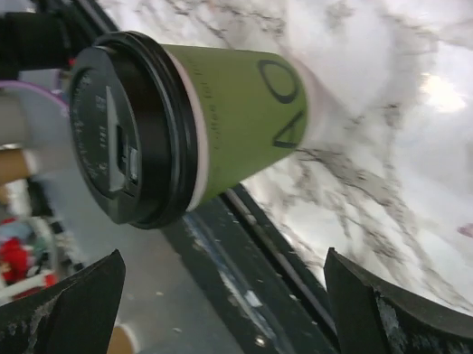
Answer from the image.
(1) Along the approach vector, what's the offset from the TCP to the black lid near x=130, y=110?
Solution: 0.031 metres
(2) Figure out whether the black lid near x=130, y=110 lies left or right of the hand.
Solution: left
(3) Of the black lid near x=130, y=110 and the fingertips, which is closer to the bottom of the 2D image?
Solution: the fingertips
